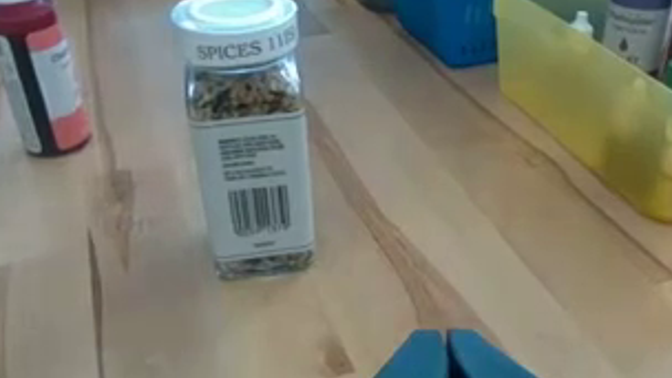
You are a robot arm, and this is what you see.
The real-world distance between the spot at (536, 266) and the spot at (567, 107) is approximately 11 centimetres.
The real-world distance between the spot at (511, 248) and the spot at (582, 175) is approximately 8 centimetres.
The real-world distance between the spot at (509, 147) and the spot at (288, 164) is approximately 16 centimetres.
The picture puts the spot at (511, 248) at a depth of 31 centimetres.
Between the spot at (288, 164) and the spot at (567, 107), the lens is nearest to the spot at (288, 164).
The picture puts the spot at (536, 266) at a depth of 30 centimetres.
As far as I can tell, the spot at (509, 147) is 39 centimetres from the camera.
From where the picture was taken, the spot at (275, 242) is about 30 centimetres away.
